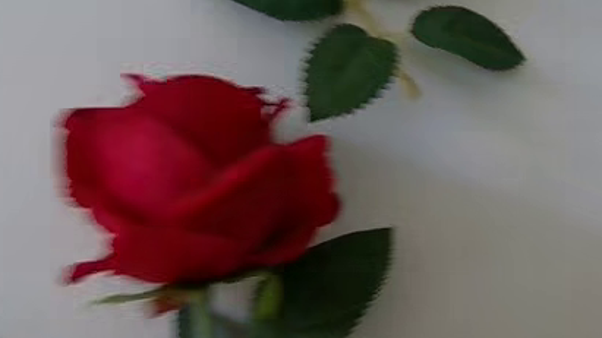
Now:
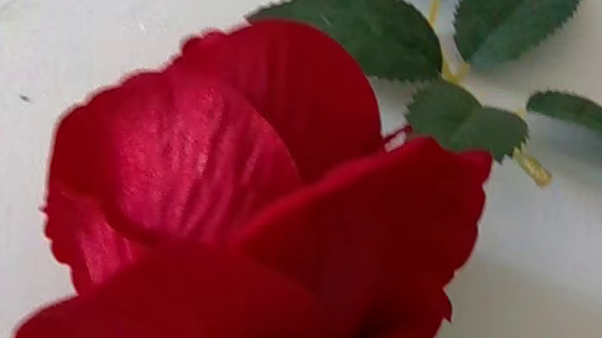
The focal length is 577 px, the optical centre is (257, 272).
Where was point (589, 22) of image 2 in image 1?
out of view
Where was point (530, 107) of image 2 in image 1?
[414, 30]
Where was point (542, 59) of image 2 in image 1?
out of view
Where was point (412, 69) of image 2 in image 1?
[317, 4]
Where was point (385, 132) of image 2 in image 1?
[301, 57]
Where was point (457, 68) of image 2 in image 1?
out of view
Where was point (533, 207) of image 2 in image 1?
[415, 108]
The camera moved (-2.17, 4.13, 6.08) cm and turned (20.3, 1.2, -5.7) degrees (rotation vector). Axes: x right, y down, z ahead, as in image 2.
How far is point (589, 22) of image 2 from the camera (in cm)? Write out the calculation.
Same point in image 1: out of view, so can't triangulate
Depth ≈ 18.3 cm
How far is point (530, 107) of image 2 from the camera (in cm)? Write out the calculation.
Same point in image 1: (414, 30)
Lens distortion: small
With the camera's turn undone = (414, 30) rotated by (-20.3, -1.2, 5.7) degrees = (402, 262)
Shift in y = 262 − 107 = 155 px
Pixels from centre = 262 − 272 = -10 px
Depth = (focal length × move down − pixels from centre × move ahead) ÷ shift = (577 × 4.13 − (-10) × 6.08) ÷ 155 = (2383.01 − (-60.8)) ÷ 155 = 2443.81 ÷ 155 = 15.8 cm
